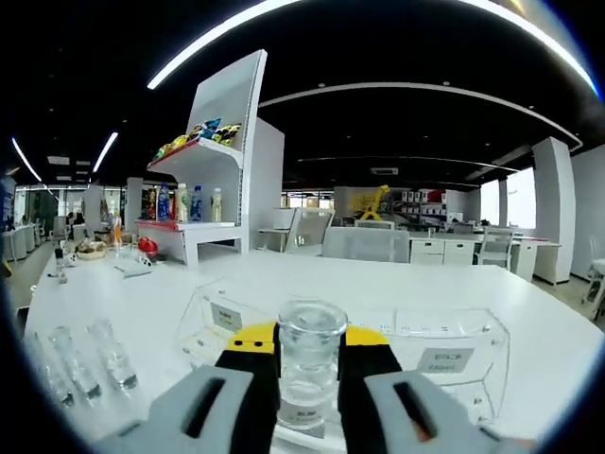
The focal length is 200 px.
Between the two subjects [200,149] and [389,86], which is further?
[389,86]

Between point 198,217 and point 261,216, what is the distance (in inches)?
82.00

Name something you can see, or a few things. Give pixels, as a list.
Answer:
- clear glass reagent bottle [309,364]
- clear acrylic reagent rack [455,350]

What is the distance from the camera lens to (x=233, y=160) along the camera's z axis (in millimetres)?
934

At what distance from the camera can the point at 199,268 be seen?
68.9cm

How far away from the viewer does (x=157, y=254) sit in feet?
2.294

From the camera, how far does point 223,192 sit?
3.316 ft

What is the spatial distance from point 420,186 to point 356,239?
16.794 feet

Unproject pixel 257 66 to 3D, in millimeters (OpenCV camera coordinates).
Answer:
(-341, -1034, 937)

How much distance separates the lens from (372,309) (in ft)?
1.400

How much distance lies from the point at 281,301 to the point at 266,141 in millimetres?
3247

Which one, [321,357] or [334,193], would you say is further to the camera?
[334,193]

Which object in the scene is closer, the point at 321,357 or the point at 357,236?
the point at 321,357

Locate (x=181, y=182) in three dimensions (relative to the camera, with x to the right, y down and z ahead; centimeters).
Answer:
(-89.2, -31.6, 114.0)

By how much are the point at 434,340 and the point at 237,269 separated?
718mm

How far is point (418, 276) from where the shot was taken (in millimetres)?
654

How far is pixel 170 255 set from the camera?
754mm

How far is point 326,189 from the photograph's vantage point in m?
5.363
